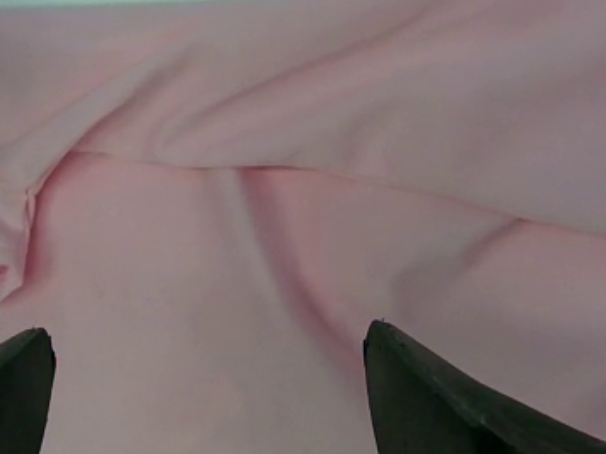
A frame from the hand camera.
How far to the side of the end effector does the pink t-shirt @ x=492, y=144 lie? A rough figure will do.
4 inches to the right
